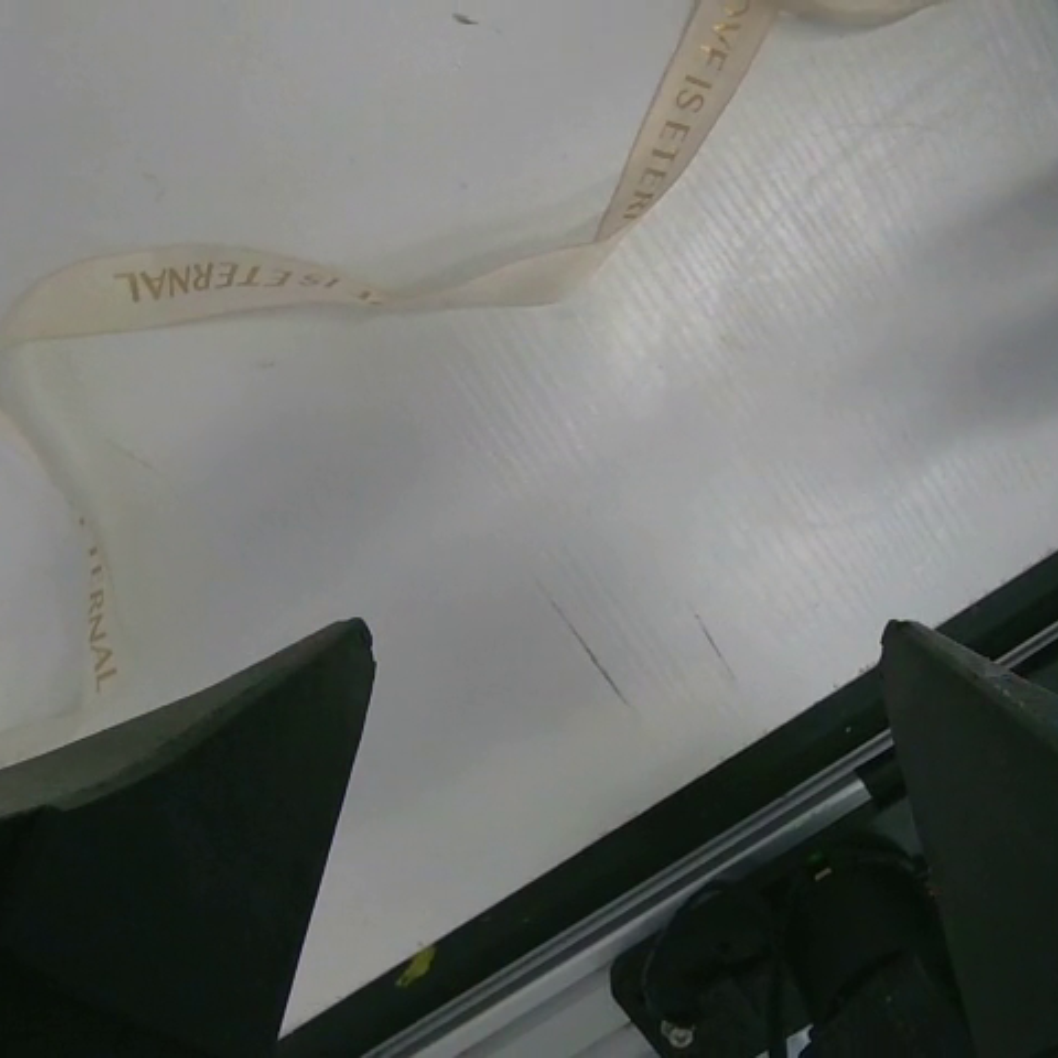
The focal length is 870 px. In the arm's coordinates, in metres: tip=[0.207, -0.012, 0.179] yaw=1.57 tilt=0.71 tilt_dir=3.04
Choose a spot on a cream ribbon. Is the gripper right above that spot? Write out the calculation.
Cream ribbon: at (166, 285)
Spot straight below the gripper: (589, 509)
Error right in the picture ~ -0.139 m
Error up in the picture ~ 0.078 m
Picture right, in the arm's axes = (cos(yaw), sin(yaw)) = (cos(1.57), sin(1.57)) = (0.001, 1.000)
Picture up, in the arm's axes = (-sin(yaw), cos(yaw)) = (-1.000, 0.001)
Move = error right * picture right + error up * picture up = -0.139 * (0.001, 1.000) + 0.078 * (-1.000, 0.001) = (-0.078, -0.139) m
New position = tip + move = (0.207, -0.012) + (-0.078, -0.139) = (0.129, -0.151) m
Length of the move = sqrt((-0.078)**2 + (-0.139)**2) = 0.159 m
Lined up (within 0.02 m)? 0.159 >= 0.02, so no
